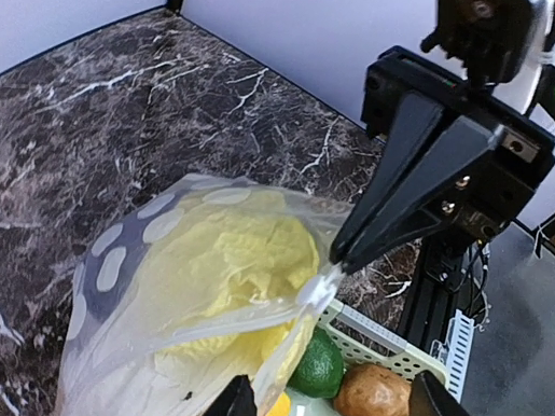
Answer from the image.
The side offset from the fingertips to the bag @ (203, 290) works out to 5.7 centimeters to the left.
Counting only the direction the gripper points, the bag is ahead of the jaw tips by 6.1 centimeters.
